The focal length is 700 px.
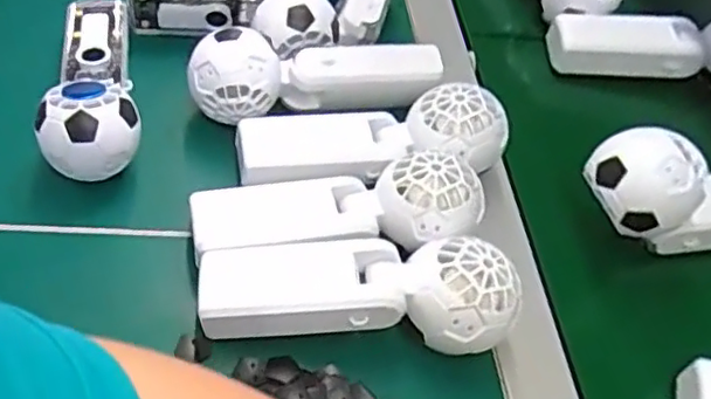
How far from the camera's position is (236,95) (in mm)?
452

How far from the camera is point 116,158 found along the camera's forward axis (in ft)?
1.347

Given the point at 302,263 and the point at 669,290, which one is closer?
the point at 302,263

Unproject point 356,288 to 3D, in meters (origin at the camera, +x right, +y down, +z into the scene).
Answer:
(-0.001, 0.046, 0.363)

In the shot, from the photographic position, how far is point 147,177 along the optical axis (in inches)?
18.63

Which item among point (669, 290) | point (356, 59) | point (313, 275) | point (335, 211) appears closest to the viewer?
point (313, 275)

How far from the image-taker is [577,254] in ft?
1.753

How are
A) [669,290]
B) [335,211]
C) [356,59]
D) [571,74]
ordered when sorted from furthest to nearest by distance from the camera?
[571,74] → [669,290] → [356,59] → [335,211]

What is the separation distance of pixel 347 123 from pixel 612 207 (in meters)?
0.164

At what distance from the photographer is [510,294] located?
379mm

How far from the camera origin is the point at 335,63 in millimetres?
478

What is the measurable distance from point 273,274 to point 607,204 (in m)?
0.205

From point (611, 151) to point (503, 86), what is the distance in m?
0.219

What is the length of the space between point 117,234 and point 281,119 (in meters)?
0.131

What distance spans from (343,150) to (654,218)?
18.2cm

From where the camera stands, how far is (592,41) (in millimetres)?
596

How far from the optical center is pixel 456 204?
41.7cm

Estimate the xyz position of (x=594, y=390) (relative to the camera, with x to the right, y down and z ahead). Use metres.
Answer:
(0.158, 0.130, 0.508)

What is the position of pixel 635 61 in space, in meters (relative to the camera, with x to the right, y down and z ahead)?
(0.213, -0.107, 0.603)

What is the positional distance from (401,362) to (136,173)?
0.736 ft

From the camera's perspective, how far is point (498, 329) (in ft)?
1.242

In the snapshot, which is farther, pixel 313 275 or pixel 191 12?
pixel 191 12

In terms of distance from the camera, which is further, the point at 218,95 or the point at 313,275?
the point at 218,95
